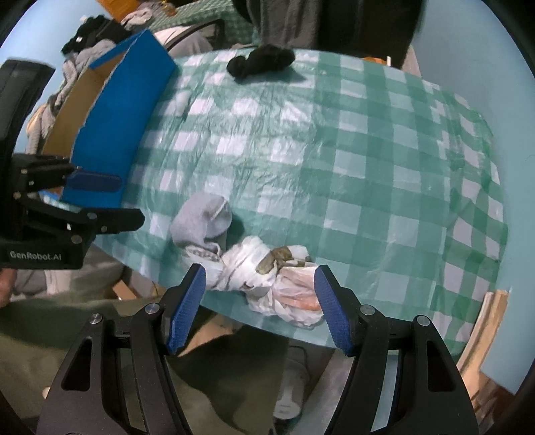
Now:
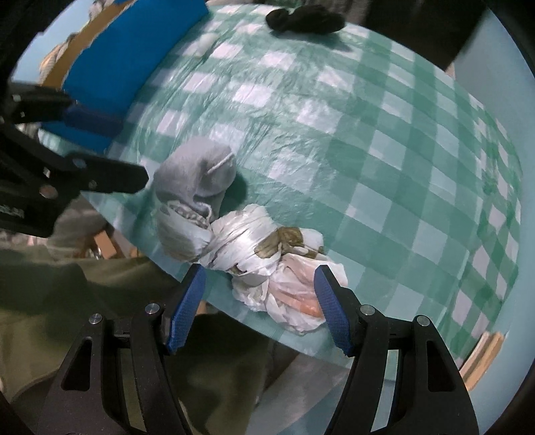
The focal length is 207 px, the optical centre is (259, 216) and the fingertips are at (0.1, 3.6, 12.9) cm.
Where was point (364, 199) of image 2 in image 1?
[337, 211]
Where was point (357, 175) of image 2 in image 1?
[327, 193]
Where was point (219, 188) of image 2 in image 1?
[222, 229]
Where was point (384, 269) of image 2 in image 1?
[366, 262]
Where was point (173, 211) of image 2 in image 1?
[191, 254]
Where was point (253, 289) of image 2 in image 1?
[262, 298]
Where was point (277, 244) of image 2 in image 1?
[272, 261]
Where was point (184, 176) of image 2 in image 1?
[194, 226]
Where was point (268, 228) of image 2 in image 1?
[263, 251]
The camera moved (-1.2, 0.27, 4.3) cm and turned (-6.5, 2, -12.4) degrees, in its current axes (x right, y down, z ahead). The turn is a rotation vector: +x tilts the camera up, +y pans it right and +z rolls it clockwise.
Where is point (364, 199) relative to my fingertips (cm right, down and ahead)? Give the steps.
Same point in image 1: (337, 211)
Lens distortion: too large to triangulate
Depth by eye ≈ 14.2 cm
Right of the camera ≈ 8.0 cm
Down from the camera ≈ -1.3 cm
From the fingertips = (right, down, depth) - fingertips = (8.0, -1.3, 14.2) - (0.1, 3.6, 12.9) = (7.9, -4.9, 1.3) cm
Between the fingers? no
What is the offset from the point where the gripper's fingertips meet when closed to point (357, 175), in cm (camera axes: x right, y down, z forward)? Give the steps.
Same point in image 1: (327, 193)
Lens distortion: too large to triangulate
Depth by eye ≈ 14.5 cm
Right of the camera ≈ 7.6 cm
Down from the camera ≈ -3.2 cm
From the fingertips = (right, down, depth) - fingertips = (7.6, -3.2, 14.5) - (0.1, 3.6, 12.9) = (7.5, -6.8, 1.6) cm
Between the fingers? no
